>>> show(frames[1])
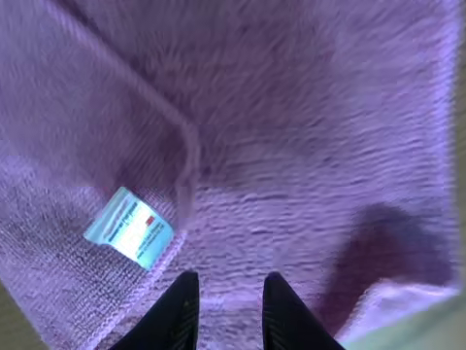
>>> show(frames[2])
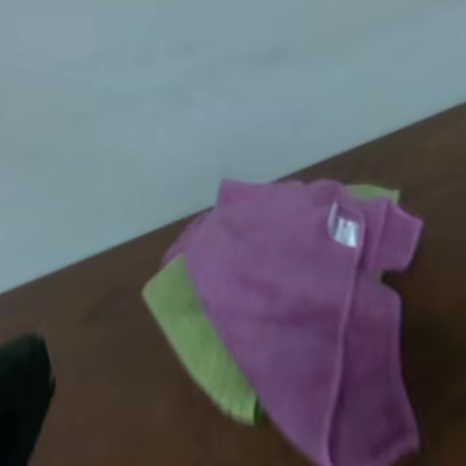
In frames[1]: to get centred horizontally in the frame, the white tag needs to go right.
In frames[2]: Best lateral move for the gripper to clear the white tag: left.
